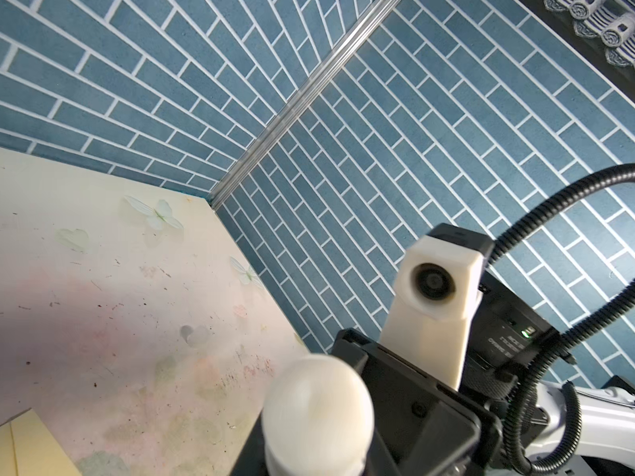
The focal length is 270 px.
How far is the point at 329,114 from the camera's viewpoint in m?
0.733

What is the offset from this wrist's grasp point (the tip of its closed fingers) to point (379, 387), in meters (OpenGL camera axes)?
(0.033, -0.011, -0.038)

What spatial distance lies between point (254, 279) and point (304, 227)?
0.623 feet

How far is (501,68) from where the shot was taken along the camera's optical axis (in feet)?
2.047

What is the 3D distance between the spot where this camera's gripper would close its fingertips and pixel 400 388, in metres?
0.056

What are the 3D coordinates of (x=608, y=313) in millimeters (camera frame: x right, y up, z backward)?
(155, -38, -144)

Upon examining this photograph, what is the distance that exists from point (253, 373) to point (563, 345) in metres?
0.437

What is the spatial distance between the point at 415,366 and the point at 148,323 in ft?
1.245

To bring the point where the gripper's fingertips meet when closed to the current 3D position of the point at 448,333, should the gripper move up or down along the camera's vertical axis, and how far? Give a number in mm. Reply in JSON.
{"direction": "up", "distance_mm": 18}

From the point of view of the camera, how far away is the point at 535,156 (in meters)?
0.598

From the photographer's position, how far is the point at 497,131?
620 mm

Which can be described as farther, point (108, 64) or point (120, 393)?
point (108, 64)

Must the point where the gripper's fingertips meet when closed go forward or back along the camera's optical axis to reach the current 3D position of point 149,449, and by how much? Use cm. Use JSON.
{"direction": "forward", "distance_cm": 17.9}

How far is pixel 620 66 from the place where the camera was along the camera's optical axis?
0.566 metres

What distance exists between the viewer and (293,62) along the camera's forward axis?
65.2cm

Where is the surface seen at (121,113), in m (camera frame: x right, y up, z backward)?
(-0.340, 0.200, -0.470)

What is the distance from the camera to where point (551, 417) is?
20.5cm

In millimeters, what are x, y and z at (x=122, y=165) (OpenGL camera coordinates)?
(-394, 135, -541)

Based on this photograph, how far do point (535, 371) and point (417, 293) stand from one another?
0.103 metres

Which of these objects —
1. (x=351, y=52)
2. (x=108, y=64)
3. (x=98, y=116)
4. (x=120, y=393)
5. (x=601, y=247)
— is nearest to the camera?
(x=120, y=393)

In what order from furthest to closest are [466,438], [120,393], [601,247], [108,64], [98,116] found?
[601,247] → [98,116] → [108,64] → [120,393] → [466,438]

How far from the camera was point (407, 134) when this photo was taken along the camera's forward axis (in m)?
0.674

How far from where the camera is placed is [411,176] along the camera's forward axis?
668 millimetres

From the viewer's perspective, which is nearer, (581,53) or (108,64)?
(108,64)

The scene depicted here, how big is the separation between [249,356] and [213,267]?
0.200m

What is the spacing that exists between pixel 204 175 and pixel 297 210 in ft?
0.869

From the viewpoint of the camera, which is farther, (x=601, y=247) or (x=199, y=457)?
(x=601, y=247)
